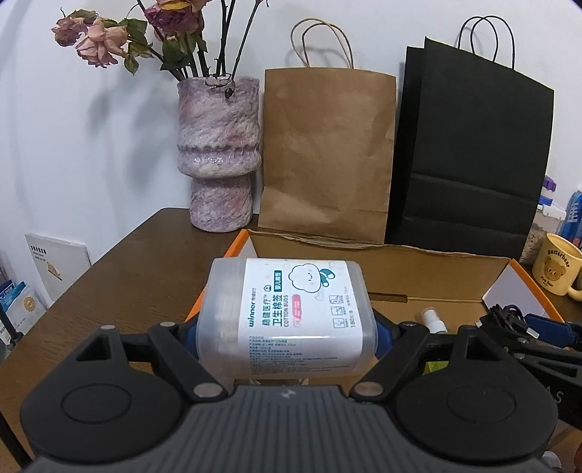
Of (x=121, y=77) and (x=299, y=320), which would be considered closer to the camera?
(x=299, y=320)

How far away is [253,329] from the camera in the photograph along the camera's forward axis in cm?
11.2

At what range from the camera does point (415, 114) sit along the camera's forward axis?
322mm

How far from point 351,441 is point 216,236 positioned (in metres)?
0.401

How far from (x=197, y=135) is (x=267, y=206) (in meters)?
0.163

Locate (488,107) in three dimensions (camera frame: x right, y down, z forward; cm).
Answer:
(27.9, -18.3, 28.2)

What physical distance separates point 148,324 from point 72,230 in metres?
0.649

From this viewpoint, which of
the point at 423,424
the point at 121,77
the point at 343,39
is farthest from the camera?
the point at 121,77

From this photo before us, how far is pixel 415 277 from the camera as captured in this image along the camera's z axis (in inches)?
11.28

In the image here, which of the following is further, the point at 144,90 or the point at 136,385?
the point at 144,90

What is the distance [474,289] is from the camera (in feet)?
0.929

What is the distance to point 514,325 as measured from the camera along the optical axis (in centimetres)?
14.8

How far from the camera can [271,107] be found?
395 mm

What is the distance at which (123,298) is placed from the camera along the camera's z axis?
0.891 ft

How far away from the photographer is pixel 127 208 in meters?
0.567

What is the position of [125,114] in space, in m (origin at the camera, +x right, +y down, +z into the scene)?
(-0.349, -0.262, 0.465)

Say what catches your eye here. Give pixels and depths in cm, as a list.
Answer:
- white label [291,312]: 11.9 cm

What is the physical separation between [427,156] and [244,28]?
0.366 m
